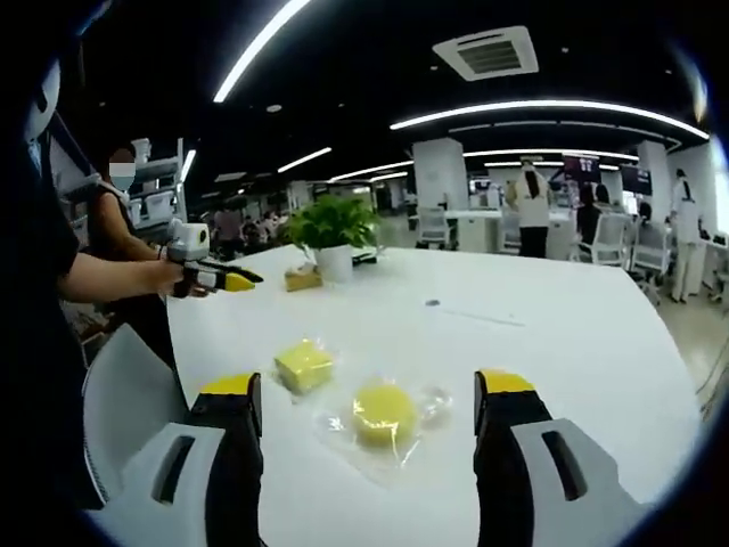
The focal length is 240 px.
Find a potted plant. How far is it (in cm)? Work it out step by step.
Pixel: (333, 225)
Endpoints: (314, 253), (367, 206)
Size in pixels = √((367 - 314)² + (253 - 206)²) = 71 px
Actual size ≈ 26.2 cm
Depth = focal length · actual size / size in pixels = 240 · 26.2 / 71 = 88.6 cm
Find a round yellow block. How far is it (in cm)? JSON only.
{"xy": [385, 415], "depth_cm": 24.5}
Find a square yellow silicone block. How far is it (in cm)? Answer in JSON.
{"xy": [304, 365], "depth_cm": 35.5}
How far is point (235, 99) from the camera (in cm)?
223.5
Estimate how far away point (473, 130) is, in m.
4.344
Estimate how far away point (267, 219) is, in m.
5.126
